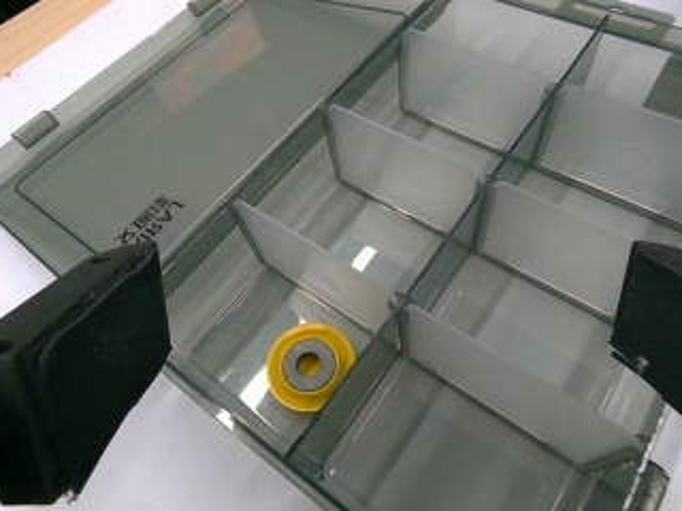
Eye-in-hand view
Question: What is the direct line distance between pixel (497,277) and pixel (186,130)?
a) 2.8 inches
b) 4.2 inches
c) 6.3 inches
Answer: c

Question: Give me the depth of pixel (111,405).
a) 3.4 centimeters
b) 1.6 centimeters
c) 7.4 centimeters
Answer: c

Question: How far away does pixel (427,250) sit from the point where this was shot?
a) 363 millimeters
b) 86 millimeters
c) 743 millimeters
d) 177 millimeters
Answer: d

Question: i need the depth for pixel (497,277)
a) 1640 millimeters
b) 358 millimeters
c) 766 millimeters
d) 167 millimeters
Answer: d

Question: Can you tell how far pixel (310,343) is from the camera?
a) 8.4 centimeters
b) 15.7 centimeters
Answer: b

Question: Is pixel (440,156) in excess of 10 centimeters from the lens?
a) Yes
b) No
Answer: a

